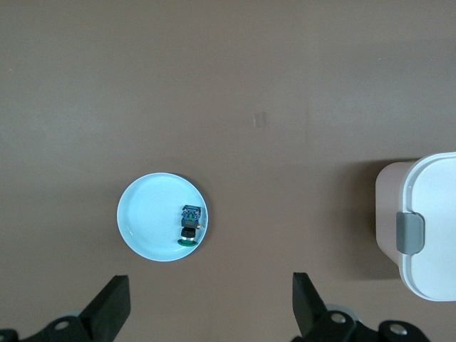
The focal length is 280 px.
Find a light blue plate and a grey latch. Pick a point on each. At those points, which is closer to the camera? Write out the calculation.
Light blue plate: at (152, 202), depth ≈ 57.2 cm
Grey latch: at (409, 224), depth ≈ 41.5 cm
Comparison: 41.5 < 57.2
Closer to the camera: grey latch
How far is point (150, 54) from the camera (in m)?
0.541
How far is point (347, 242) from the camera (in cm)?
57.7
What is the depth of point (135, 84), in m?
0.548
